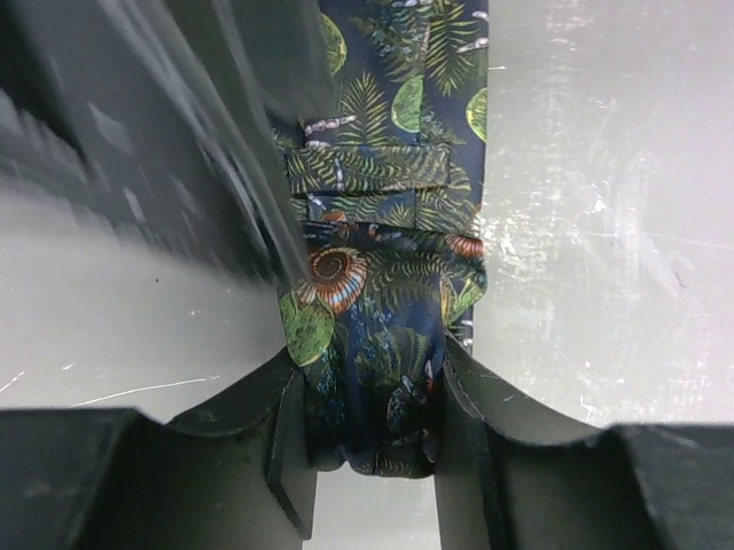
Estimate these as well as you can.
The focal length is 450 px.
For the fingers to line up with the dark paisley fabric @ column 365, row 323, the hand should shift 0.1 inches to the left.
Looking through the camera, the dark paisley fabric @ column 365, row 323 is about 4.5 inches away.
